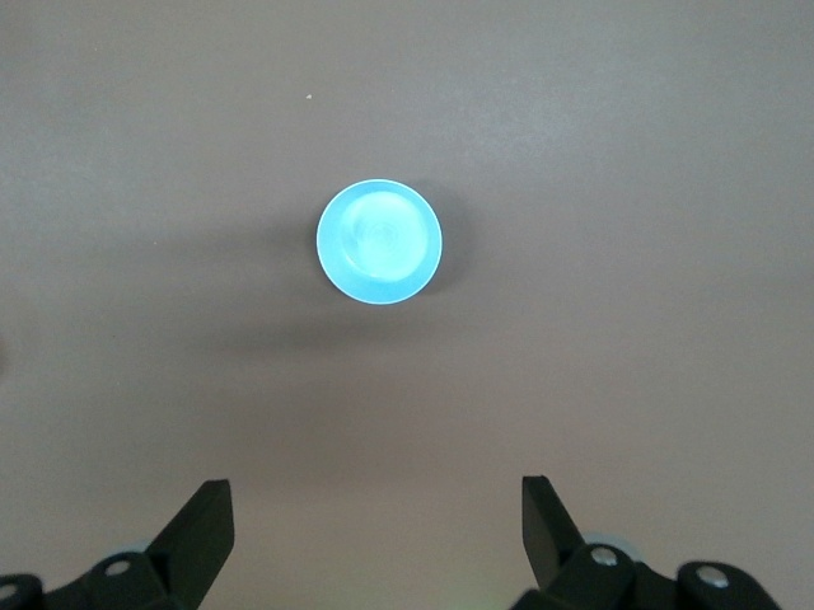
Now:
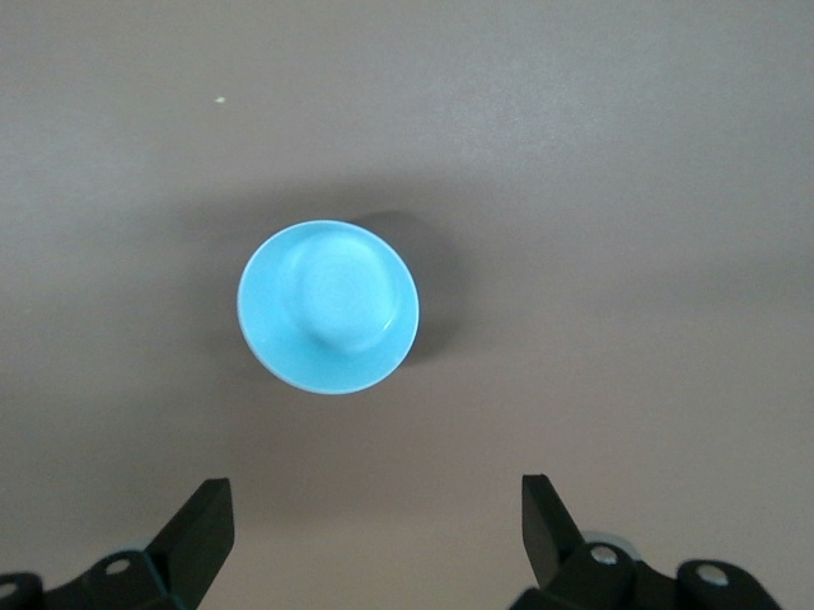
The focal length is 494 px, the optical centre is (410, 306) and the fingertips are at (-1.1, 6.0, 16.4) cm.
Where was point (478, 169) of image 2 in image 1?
[487, 152]
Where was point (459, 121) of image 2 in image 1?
[474, 118]
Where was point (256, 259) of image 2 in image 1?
[330, 207]
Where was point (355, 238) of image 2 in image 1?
[399, 196]
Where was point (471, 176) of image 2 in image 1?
[482, 157]
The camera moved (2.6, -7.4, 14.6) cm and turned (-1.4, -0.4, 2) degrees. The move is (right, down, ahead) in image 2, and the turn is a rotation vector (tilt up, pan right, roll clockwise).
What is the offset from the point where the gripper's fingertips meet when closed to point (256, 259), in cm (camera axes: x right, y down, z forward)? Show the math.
Same point in image 1: (330, 207)
Lens distortion: small
With the camera's turn undone = (330, 207) rotated by (1.4, 0.4, -2) degrees = (330, 197)
Disparity in x = 330 - 256 = 74 px
Pixels from centre = 330 - 410 = -80 px
Depth = (focal length · move right - pixels from centre · move ahead) / disparity = (494 · 2.6 - (-80) · 14.6) / 74 = (1284.4 - (-1168)) / 74 = 2452.4 / 74 = 33.1 cm
Right of the camera = (x - centre x) · depth / focal length = (256 - 410) · 33.1 / 494 = -10.3 cm
Down from the camera = (y - centre y) · depth / focal length = (259 - 306) · 33.1 / 494 = -3.1 cm
Offset = (right, down, depth) - fingertips = (-10.3, -3.1, 33.1) - (-1.1, 6.0, 16.4) = (-9.2, -9.1, 16.7) cm
Between the fingers? no
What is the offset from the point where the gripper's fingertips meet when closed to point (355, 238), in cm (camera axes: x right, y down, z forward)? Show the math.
Same point in image 1: (399, 196)
Lens distortion: small
With the camera's turn undone = (399, 196) rotated by (1.4, 0.4, -2) degrees = (398, 184)
Disparity in y = 184 - 238 = -54 px
Pixels from centre = 184 - 306 = -122 px
Depth = (focal length · move down - pixels from centre · move ahead) / disparity = (494 · (-7.4) - (-122) · 14.6) / (-54) = (-3655.6 - (-1781.2)) / (-54) = -1874.4 / (-54) = 34.7 cm
Right of the camera = (x - centre x) · depth / focal length = (355 - 410) · 34.7 / 494 = -3.9 cm
Down from the camera = (y - centre y) · depth / focal length = (238 - 306) · 34.7 / 494 = -4.8 cm
Offset = (right, down, depth) - fingertips = (-3.9, -4.8, 34.7) - (-1.1, 6.0, 16.4) = (-2.8, -10.8, 18.3) cm
Between the fingers? no
